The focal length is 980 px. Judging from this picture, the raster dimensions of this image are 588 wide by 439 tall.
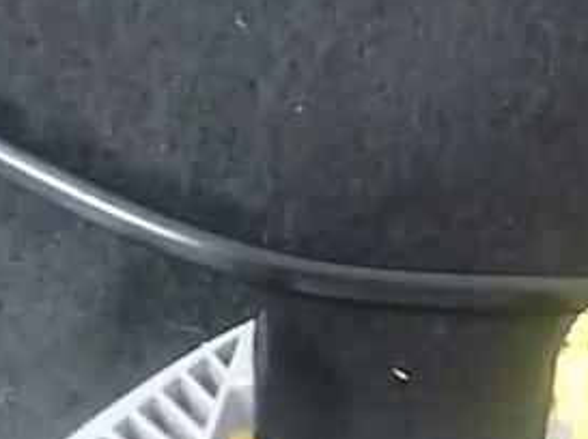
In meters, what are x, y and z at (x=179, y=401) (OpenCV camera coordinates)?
(-0.013, 0.020, 0.111)

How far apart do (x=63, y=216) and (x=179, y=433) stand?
0.115 ft

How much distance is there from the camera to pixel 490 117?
0.397ft

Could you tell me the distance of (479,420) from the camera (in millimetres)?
128

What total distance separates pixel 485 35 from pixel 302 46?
0.02 m

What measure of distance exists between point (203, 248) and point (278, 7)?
0.103 feet

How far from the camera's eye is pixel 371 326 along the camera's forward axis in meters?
0.13

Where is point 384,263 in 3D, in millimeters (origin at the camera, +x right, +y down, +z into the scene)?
(12, 6, 125)

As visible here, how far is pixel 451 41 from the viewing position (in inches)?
4.70

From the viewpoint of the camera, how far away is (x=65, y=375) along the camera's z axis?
12.9cm

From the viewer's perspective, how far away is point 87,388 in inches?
5.09

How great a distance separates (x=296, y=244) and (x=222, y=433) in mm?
29

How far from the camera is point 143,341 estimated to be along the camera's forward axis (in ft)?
0.42

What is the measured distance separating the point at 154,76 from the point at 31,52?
1.5 cm

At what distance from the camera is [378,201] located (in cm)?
12.3

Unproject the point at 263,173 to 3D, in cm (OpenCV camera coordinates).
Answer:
(-0.4, -0.6, 12.3)

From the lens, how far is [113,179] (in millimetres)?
125
